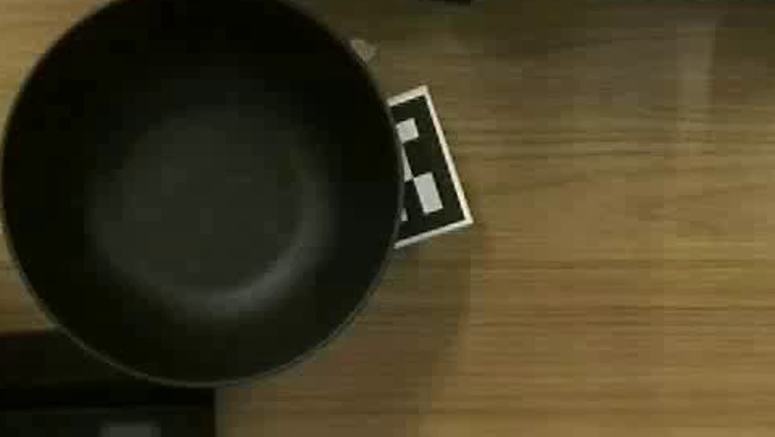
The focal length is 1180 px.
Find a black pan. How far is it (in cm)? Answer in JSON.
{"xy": [197, 142], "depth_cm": 56.0}
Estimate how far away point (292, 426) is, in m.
0.577
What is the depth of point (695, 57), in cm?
56.6
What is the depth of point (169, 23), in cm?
52.2
